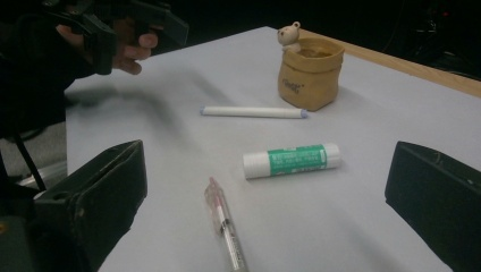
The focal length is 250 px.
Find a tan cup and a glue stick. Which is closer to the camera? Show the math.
Tan cup: at (307, 86), depth: about 31.6 cm
Glue stick: at (303, 159), depth: about 24.0 cm
Compare the depths: 24.0 < 31.6
Answer: glue stick
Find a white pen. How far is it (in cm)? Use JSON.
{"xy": [247, 111], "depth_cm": 33.5}
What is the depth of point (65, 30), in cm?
31.5
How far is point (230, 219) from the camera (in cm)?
21.7
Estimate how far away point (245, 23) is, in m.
0.876
